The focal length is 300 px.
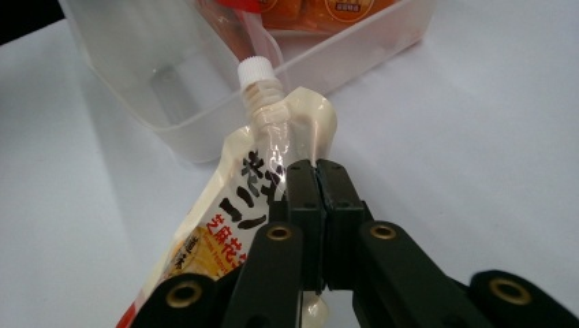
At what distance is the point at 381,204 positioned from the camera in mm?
171

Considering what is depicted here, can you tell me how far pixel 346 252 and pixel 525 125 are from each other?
0.178 m

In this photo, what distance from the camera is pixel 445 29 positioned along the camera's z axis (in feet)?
0.793

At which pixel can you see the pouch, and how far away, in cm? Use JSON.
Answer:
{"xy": [273, 185], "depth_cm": 11.2}

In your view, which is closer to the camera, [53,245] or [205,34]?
[53,245]

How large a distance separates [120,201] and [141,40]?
0.133 meters

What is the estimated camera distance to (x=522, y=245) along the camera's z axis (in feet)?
0.490

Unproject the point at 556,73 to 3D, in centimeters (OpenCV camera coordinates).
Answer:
(18.4, -6.2, 20.3)

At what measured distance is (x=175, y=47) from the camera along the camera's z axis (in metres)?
0.262

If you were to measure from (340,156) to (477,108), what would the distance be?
9.8cm

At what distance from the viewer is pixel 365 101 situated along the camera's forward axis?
21.3 cm

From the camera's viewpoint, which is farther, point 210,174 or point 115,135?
point 115,135

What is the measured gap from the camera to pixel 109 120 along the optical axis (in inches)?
9.55

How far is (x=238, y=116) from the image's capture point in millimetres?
178

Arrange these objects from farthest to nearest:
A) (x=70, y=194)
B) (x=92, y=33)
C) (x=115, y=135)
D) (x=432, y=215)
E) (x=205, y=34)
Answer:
1. (x=205, y=34)
2. (x=115, y=135)
3. (x=70, y=194)
4. (x=92, y=33)
5. (x=432, y=215)

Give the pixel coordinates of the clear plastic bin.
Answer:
(170, 129)

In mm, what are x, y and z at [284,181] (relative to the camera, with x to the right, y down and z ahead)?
(-2, 6, 110)

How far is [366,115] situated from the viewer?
0.679 feet

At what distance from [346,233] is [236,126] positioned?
0.407ft
